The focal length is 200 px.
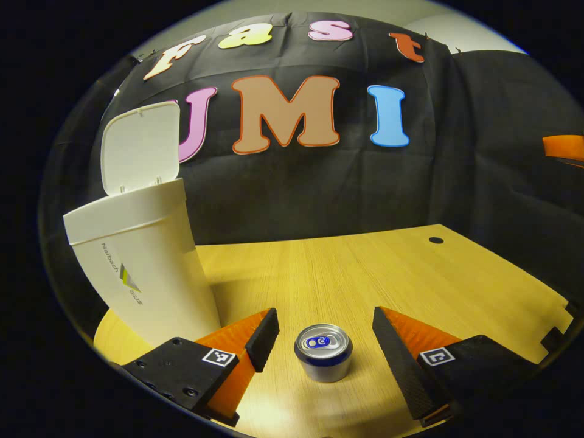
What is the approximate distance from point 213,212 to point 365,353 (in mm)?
611

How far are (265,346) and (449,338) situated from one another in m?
0.115

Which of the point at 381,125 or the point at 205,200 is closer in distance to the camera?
the point at 381,125

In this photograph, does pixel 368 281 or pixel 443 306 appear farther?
pixel 368 281

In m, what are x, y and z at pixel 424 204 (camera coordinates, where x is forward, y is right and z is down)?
(0.598, 0.496, -0.067)

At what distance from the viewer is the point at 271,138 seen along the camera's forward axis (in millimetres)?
527

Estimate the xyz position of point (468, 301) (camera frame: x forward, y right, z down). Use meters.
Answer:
(0.227, 0.344, 0.195)

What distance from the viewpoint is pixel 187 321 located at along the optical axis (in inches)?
8.72

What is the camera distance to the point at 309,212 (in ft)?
2.074

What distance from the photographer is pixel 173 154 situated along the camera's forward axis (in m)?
0.303

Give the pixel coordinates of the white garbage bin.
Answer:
[139, 262]

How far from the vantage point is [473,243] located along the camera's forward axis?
429 mm

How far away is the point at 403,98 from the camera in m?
0.451

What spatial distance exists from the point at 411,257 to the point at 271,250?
0.418 m

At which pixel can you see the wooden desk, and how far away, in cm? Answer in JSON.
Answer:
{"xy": [365, 274], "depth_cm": 41.8}

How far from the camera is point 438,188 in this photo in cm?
54.7

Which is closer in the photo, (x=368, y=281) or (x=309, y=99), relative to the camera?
(x=368, y=281)

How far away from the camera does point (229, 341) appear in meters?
0.086

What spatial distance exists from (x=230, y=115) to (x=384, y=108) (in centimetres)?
49.0
